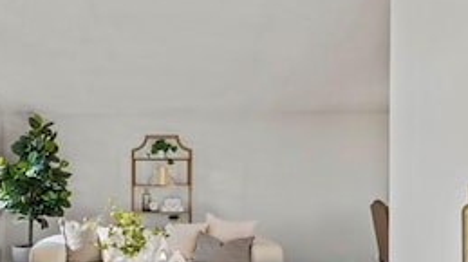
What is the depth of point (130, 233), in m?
3.25
